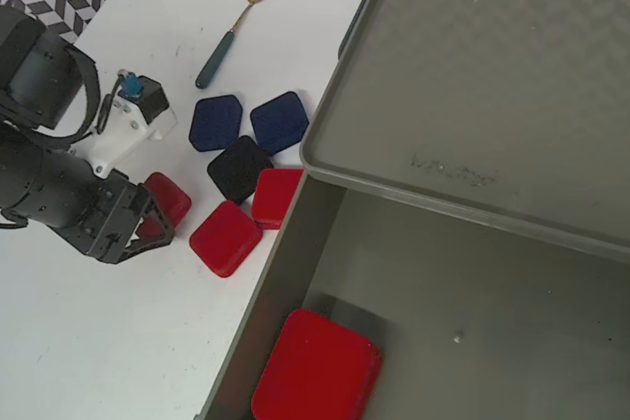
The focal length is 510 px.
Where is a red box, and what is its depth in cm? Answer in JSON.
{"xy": [309, 398], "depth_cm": 25.9}
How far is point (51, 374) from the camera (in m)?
0.491
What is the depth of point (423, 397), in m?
0.262
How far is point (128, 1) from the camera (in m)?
0.753
